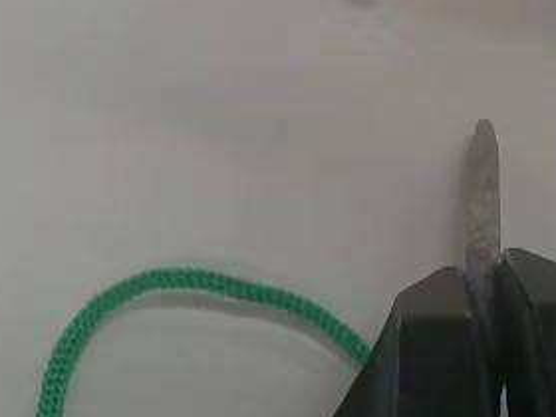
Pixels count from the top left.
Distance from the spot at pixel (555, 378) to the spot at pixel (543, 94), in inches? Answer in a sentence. In the real scene, the spot at pixel (543, 94) and the spot at pixel (555, 378) are separated by 3.4 in, point to point.
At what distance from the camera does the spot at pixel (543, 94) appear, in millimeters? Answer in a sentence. In this image, the depth of the spot at pixel (543, 94) is roughly 139 mm.
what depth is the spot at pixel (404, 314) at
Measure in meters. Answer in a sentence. Seen from the camera, the spot at pixel (404, 314) lies at a depth of 0.078 m.
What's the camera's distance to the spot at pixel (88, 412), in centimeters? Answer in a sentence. Seen from the camera, the spot at pixel (88, 412) lies at a depth of 10.7 cm.
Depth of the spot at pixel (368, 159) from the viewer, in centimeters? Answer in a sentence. Along the camera's viewing axis, the spot at pixel (368, 159) is 12.9 cm out.
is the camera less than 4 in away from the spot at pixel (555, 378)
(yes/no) Yes
